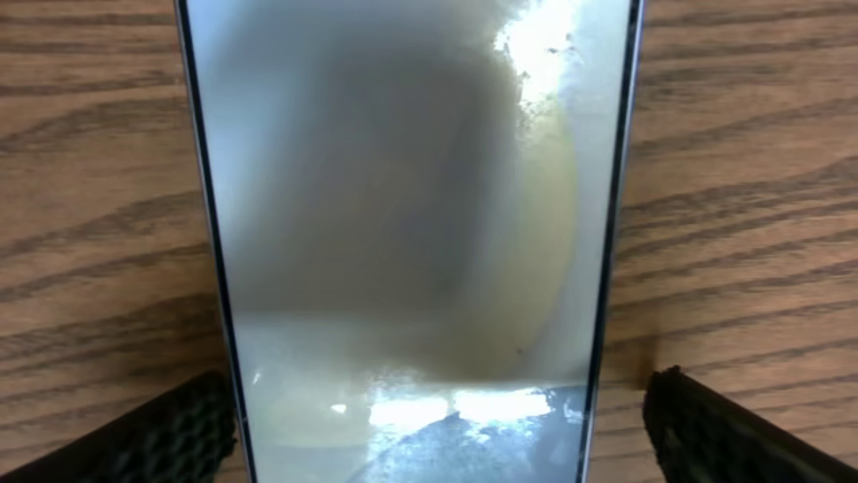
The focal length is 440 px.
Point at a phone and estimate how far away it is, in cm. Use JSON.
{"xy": [412, 122], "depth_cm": 8.3}
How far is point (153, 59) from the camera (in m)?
0.079
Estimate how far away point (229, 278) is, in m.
0.090
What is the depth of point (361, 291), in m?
0.090
